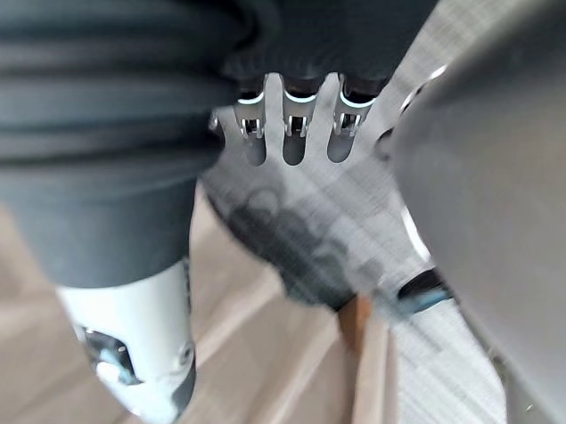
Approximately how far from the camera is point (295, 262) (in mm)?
625

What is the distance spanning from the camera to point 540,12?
0.084m

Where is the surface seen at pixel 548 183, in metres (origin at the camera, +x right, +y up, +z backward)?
(0.074, 0.008, -0.076)

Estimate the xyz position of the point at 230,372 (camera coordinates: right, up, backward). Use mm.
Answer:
(-52, -158, -256)

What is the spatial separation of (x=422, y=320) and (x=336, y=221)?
285 mm

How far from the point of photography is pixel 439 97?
0.405ft

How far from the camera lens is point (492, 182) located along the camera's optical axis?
0.303 ft

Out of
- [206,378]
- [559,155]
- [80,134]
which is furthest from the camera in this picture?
[206,378]

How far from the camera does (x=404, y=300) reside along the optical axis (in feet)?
1.876

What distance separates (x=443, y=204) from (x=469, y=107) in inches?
1.50

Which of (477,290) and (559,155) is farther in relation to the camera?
(477,290)

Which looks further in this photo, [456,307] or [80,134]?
[456,307]

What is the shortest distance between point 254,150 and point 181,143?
12.2 centimetres

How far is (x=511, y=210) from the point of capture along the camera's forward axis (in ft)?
0.285

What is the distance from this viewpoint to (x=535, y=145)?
0.261 ft

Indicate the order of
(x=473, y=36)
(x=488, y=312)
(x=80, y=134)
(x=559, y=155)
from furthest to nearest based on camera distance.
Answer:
(x=473, y=36) > (x=488, y=312) > (x=559, y=155) > (x=80, y=134)

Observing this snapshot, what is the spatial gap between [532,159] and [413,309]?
570mm

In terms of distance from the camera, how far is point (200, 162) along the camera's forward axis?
52 mm

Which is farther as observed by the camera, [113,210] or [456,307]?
[456,307]

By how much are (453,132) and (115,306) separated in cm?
12.8

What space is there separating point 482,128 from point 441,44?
51.5 centimetres

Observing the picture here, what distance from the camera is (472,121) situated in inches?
3.99

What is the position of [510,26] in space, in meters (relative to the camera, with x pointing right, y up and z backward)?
(0.080, 0.065, -0.097)
